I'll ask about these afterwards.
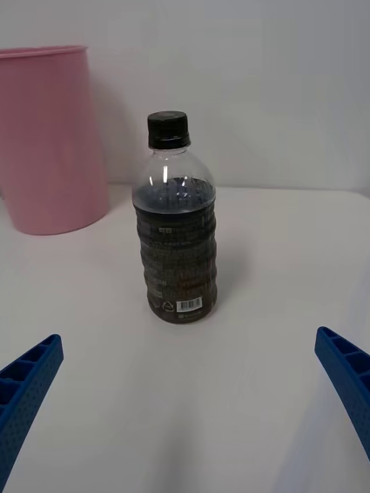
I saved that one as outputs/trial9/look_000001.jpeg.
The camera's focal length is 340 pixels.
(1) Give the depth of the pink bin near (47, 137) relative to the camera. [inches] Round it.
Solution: 16 in
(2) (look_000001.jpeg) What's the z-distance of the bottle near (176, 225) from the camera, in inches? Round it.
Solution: 10 in
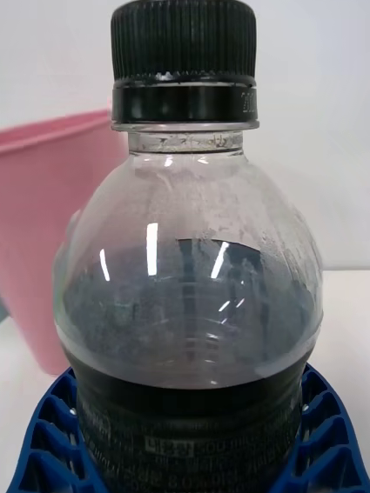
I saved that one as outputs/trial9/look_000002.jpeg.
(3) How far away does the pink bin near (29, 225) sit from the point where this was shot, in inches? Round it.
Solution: 10 in
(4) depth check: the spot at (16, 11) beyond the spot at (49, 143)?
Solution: Yes
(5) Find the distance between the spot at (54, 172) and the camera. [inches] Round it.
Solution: 10 in
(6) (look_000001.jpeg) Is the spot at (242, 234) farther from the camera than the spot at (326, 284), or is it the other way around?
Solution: The spot at (242, 234)
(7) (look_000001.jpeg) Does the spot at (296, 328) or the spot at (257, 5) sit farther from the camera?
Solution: The spot at (257, 5)
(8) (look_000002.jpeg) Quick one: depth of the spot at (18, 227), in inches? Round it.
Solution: 10 in
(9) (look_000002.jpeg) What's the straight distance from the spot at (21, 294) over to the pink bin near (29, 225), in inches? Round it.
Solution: 3 in
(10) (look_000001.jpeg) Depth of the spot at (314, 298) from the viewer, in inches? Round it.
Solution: 14 in
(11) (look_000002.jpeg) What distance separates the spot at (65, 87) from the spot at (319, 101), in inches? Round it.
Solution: 11 in
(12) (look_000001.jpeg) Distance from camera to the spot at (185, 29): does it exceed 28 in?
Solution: No
